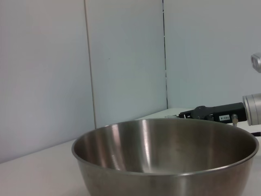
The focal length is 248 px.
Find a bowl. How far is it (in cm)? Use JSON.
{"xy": [163, 159], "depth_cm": 40.4}
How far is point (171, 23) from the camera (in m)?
0.917
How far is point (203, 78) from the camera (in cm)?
87.5
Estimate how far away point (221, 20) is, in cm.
80.8
